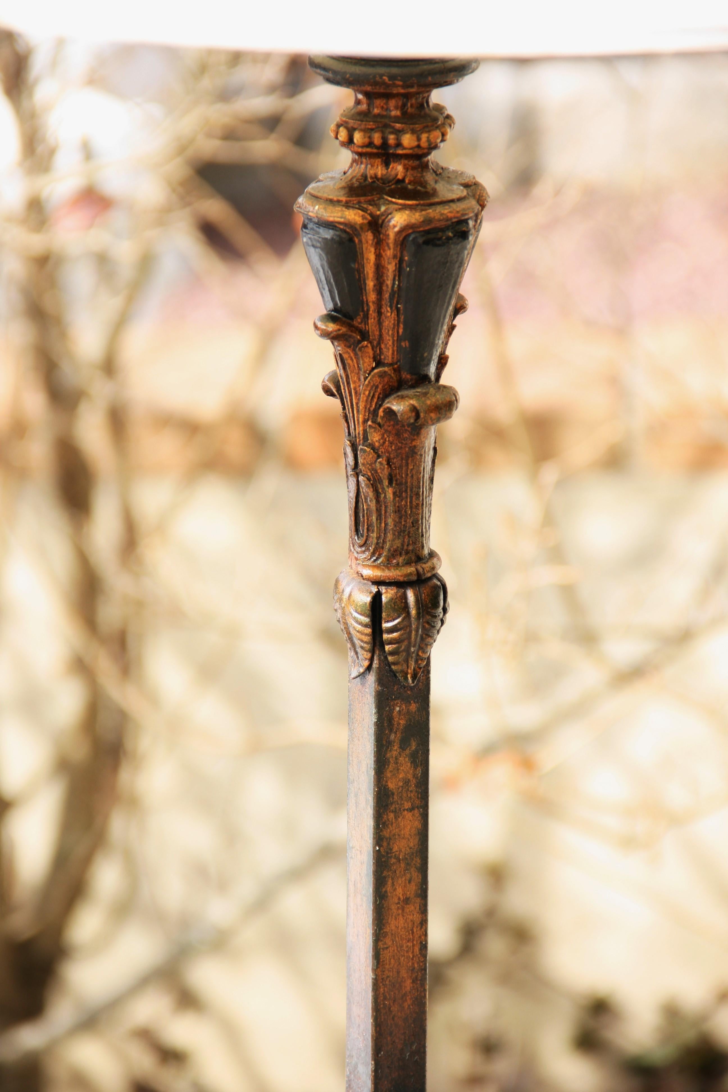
<question>The dark painted panel at pixel (430, 292) length? Measure in meters.</question>
<answer>about 0.056 metres</answer>
<question>Measure the width of the leaf scroll ornament at pixel (397, 621) from the image. Measure in meters.</question>
<answer>about 0.041 metres</answer>
<question>Give me the longest visible dimension of the gilded carving at pixel (389, 342). Measure in meters.</question>
<answer>about 0.228 metres</answer>
